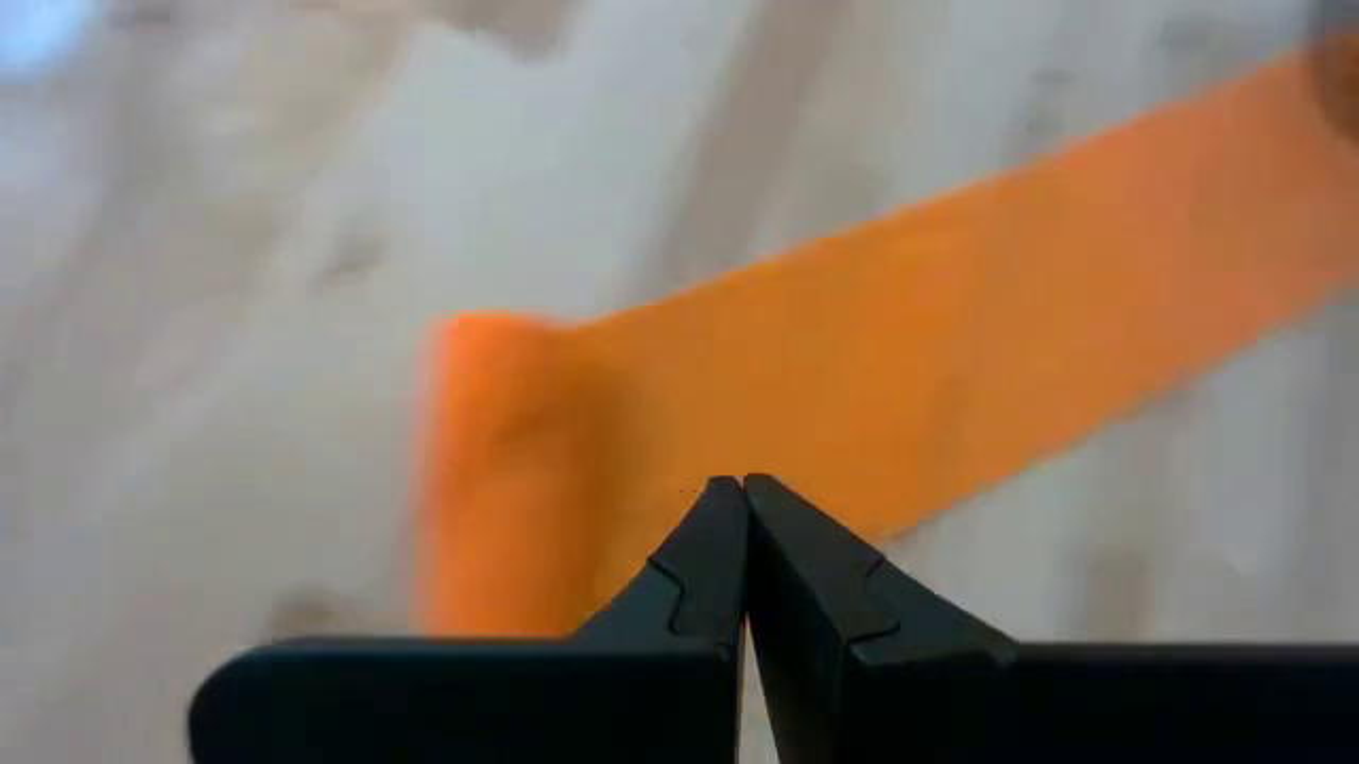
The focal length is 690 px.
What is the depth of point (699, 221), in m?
0.225
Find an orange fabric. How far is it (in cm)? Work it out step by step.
Pixel: (895, 361)
Endpoints: (842, 233), (930, 515)
Span in pixels = √((930 − 842)² + (515 − 233)²) = 295 px
Actual span ≈ 9.8 cm
Depth = focal length × actual span ÷ span in pixels = 690 × 9.8 ÷ 295 = 22.9 cm
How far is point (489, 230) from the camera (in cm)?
21.1
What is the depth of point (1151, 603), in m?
0.230
